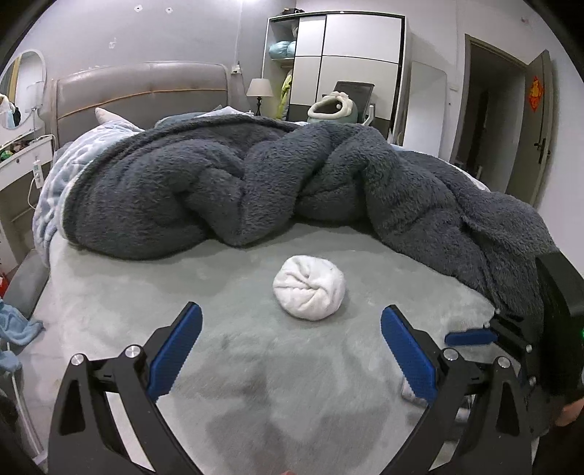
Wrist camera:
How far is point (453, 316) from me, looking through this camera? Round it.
0.21 metres.

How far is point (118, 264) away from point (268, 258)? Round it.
0.22 metres.

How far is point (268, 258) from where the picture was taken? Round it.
0.29 metres.

